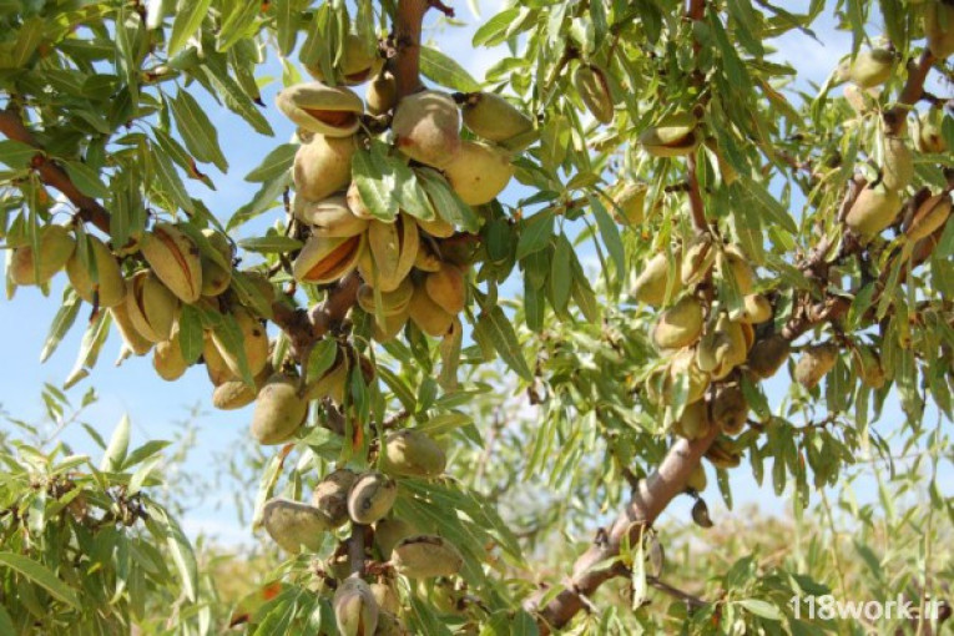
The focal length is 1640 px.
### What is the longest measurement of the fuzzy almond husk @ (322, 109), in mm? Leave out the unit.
42

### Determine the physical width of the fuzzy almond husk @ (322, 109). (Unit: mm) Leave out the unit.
23

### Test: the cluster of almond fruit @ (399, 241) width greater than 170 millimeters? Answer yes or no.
no

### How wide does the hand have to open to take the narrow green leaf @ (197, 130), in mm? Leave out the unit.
18

